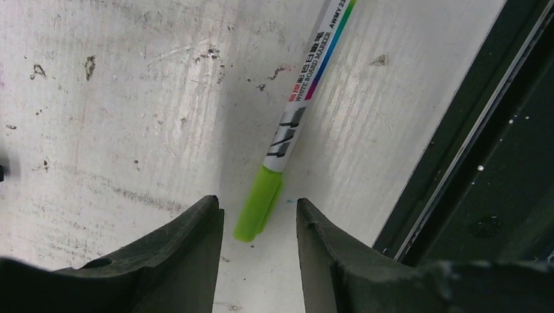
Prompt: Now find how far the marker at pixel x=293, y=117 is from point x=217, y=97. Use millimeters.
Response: 35mm

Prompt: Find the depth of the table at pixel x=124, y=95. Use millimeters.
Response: 144mm

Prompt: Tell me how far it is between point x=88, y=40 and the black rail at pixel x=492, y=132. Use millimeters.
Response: 185mm

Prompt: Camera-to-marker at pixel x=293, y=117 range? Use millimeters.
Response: 140mm

